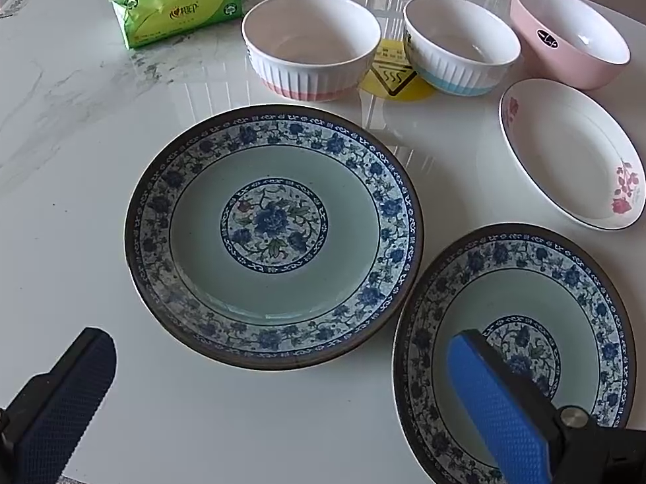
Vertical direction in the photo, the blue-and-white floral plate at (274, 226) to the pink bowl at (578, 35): up.
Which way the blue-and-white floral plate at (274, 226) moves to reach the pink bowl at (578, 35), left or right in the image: right.
